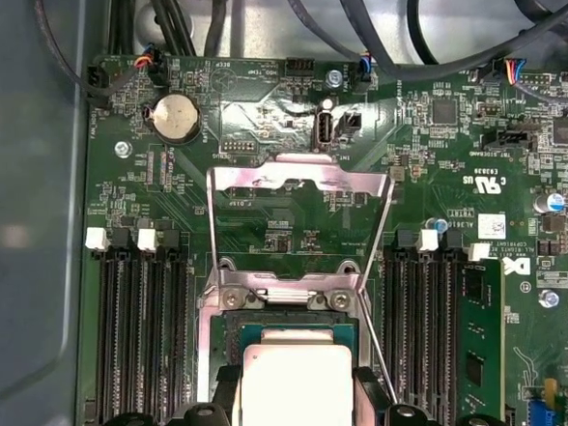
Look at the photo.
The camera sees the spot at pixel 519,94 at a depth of 18 cm.
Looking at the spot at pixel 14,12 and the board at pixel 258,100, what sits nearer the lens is the spot at pixel 14,12.
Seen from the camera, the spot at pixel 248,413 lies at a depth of 14 cm.
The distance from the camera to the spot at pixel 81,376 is 16 cm.
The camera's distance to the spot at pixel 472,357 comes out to 16 cm.
